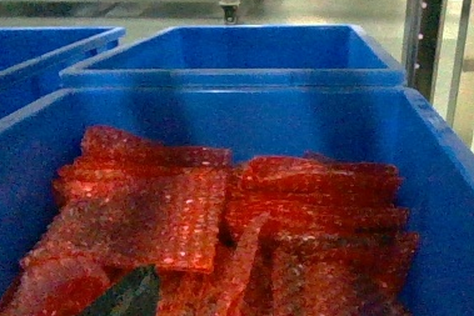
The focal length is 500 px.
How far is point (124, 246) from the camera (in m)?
0.357
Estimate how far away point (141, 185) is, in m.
0.418
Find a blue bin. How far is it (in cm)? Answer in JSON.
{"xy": [223, 55], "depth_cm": 93.4}
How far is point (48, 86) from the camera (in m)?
0.642
